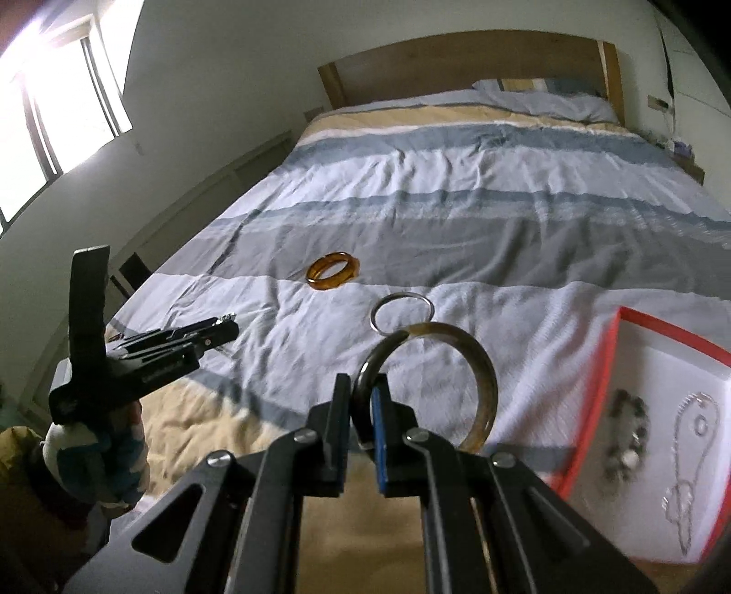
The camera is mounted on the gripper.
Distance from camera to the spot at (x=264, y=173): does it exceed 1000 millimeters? Yes.
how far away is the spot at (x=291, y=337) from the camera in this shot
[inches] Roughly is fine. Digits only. 13
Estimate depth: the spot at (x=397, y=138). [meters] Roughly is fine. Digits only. 0.91
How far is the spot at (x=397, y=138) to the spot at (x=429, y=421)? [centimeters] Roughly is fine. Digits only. 101
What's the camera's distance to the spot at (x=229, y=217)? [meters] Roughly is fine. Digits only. 0.77
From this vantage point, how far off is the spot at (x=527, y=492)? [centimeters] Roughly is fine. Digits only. 5
